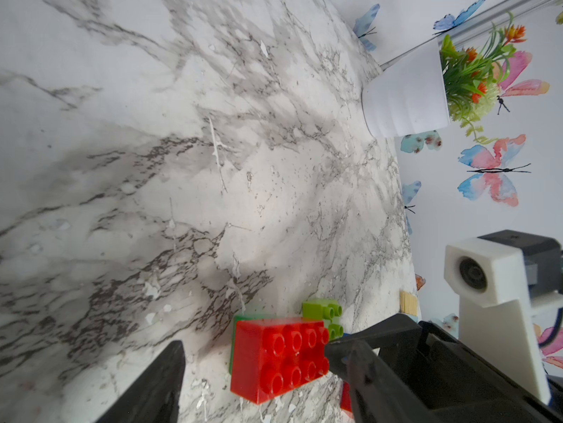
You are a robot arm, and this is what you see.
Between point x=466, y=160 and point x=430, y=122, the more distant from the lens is point x=466, y=160.
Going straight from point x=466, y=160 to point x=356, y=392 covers 70.0 cm.
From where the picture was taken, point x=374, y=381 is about 7.4 cm away.
